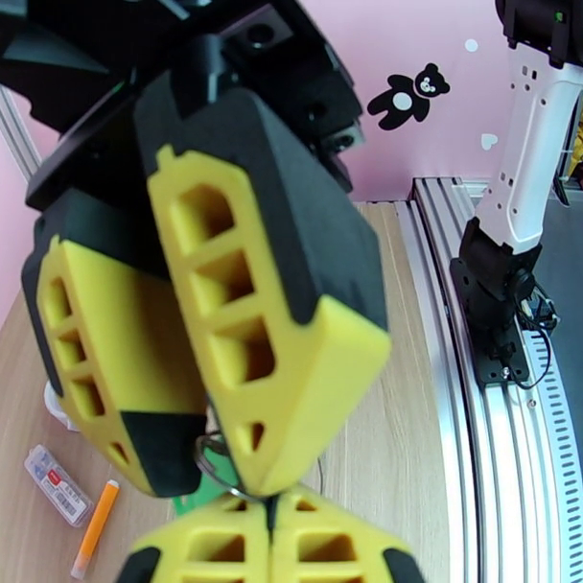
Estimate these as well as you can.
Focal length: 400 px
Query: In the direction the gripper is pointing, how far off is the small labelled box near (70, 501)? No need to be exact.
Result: About 7 inches, forward only.
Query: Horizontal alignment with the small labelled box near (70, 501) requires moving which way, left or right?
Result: Easy: left.
